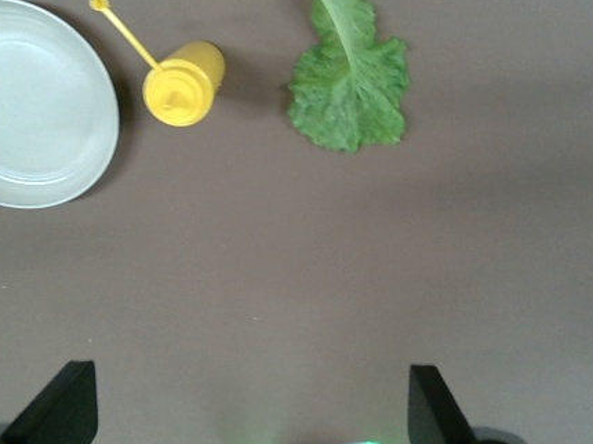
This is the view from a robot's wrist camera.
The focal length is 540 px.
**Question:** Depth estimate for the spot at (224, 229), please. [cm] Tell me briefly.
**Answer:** It's 56.4 centimeters away.

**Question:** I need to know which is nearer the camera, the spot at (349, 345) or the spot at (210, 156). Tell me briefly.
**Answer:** It looks like the spot at (210, 156) is nearer.

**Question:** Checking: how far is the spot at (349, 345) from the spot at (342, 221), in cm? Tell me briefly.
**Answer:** 15.7 centimeters

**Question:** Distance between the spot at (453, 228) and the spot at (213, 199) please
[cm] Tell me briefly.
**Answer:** About 25.3 centimeters apart.

